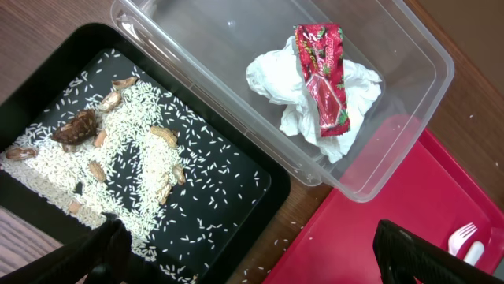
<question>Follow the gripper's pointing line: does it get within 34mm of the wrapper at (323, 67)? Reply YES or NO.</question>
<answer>NO.</answer>
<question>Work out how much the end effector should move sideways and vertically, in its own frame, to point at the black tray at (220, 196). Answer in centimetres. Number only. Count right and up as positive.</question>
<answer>(-3.8, -12.2)</answer>
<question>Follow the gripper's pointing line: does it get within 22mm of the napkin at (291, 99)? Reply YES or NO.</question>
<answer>NO.</answer>
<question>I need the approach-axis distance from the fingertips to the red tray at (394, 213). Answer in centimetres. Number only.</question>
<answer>21.5</answer>
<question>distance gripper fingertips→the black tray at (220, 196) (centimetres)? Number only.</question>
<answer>21.8</answer>
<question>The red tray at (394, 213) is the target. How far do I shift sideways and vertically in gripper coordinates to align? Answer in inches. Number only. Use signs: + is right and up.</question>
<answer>(8.1, -7.1)</answer>
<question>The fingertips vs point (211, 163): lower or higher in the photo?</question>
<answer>Lower.</answer>
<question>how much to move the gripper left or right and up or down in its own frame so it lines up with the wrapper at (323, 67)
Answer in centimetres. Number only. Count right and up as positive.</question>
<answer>(7.9, 2.2)</answer>
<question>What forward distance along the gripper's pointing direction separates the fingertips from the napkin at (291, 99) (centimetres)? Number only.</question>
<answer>20.6</answer>
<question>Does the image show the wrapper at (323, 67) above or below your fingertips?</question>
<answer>Above.</answer>
